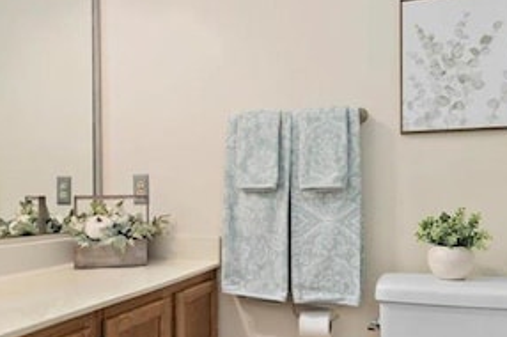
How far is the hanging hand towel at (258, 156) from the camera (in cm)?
168.8
